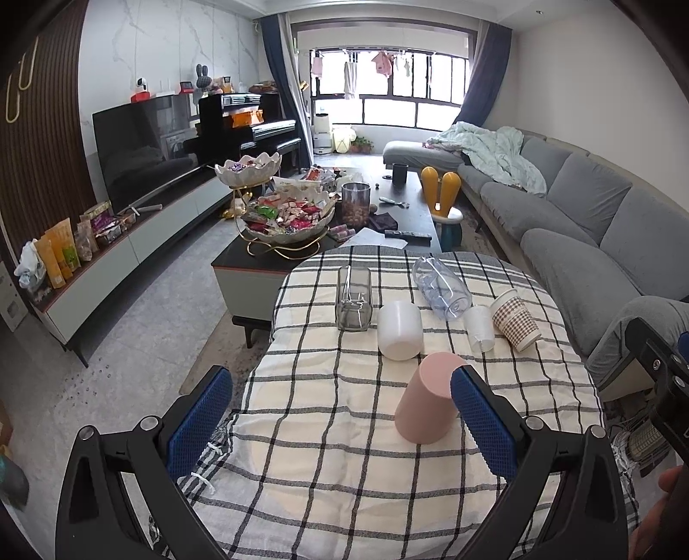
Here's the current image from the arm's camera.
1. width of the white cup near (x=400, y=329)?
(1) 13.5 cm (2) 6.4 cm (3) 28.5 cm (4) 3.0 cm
2
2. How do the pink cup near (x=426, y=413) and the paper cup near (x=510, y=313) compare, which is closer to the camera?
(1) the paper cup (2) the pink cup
2
